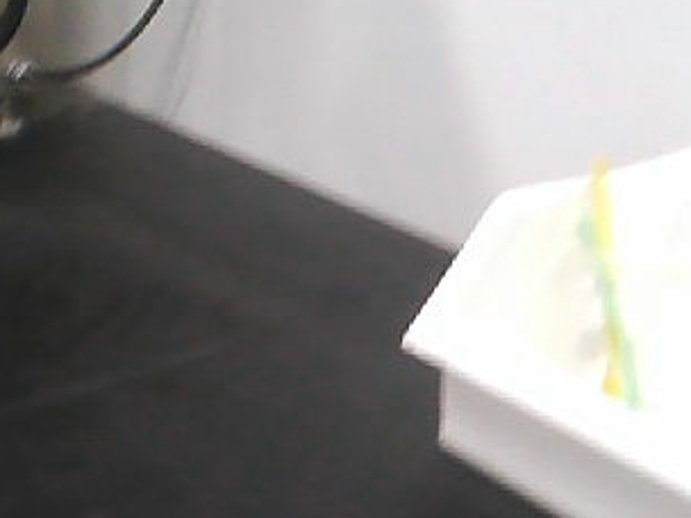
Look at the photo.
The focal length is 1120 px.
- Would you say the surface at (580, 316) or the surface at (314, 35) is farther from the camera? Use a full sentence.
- Seen from the camera, of the surface at (580, 316) and the surface at (314, 35) the further one is the surface at (314, 35).
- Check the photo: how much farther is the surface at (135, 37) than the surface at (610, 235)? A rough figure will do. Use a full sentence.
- Relative to the camera, the surface at (135, 37) is deeper than the surface at (610, 235) by 38 centimetres.
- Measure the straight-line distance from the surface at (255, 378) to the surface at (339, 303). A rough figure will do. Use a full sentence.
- The surface at (339, 303) lies at a distance from the surface at (255, 378) of about 12 centimetres.
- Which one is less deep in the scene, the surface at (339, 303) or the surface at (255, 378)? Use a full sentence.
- Of the surface at (339, 303) and the surface at (255, 378), nearest the camera position is the surface at (255, 378).
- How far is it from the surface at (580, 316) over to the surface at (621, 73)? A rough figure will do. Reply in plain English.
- Straight-line distance, the surface at (580, 316) to the surface at (621, 73): 20 centimetres.
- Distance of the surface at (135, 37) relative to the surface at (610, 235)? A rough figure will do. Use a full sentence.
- Taking depth into account, the surface at (610, 235) and the surface at (135, 37) are 51 centimetres apart.
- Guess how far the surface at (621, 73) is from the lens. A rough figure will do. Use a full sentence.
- From the look of it, the surface at (621, 73) is 69 centimetres from the camera.
